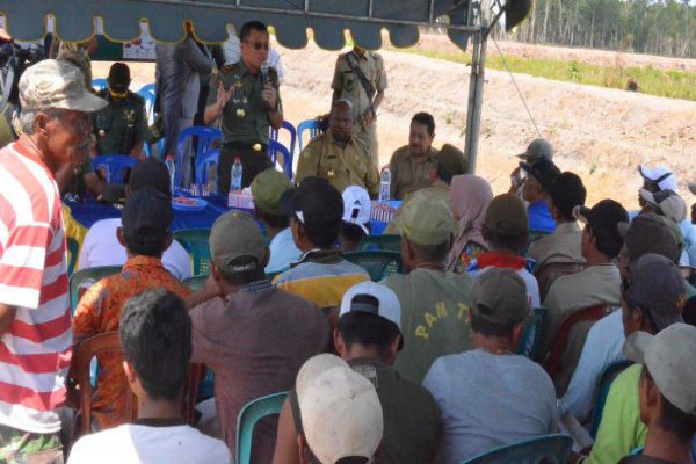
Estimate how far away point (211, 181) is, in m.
8.234
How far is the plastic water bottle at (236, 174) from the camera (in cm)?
752.7
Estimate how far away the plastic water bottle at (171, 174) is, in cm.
715.2
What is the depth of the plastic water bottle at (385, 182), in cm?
793.8
